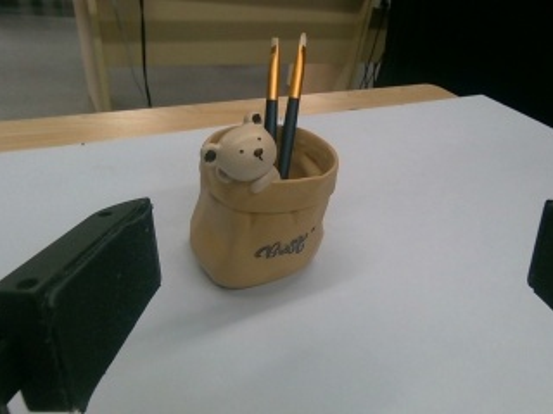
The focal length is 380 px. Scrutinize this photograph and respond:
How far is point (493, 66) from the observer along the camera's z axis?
108.0 centimetres

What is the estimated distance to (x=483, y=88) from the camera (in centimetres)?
112.3

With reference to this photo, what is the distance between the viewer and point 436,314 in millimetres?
230

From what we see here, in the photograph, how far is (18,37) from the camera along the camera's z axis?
2561 mm

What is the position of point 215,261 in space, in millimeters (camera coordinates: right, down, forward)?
(-34, 31, 215)

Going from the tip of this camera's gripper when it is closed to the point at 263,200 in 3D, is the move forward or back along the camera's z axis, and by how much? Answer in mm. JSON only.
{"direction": "forward", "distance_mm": 78}

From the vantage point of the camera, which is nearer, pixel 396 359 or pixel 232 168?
pixel 232 168

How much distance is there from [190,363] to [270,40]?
1.639 metres

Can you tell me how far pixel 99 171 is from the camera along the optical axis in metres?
0.307

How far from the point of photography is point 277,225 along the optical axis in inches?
7.92

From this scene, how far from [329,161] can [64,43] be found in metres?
2.967

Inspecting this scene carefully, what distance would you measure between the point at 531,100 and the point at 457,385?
3.506 feet

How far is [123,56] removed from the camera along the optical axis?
142.0 centimetres

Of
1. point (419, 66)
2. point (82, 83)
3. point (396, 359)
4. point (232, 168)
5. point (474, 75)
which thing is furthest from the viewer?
point (82, 83)

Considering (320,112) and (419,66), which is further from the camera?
(419,66)

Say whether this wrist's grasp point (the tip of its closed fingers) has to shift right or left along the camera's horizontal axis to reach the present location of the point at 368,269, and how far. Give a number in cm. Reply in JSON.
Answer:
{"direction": "right", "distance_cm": 4.6}

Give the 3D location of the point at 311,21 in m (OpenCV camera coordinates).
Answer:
(0.159, -0.821, 1.639)

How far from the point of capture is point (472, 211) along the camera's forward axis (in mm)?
328

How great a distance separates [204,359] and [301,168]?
12.7 cm

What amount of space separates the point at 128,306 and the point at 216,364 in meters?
0.124

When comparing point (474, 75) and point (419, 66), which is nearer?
point (474, 75)

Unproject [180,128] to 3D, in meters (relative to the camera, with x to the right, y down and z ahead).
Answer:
(-0.104, -0.086, 0.418)

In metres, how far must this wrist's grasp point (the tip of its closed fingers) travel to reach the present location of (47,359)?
0.077

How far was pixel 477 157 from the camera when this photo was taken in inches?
16.26

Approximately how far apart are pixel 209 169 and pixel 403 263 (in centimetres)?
15.5

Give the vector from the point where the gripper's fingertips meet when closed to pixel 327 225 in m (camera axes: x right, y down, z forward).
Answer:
(0.021, 0.008, 0.177)

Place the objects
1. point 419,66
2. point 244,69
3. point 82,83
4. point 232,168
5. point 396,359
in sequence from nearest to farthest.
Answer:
point 232,168 → point 396,359 → point 419,66 → point 82,83 → point 244,69
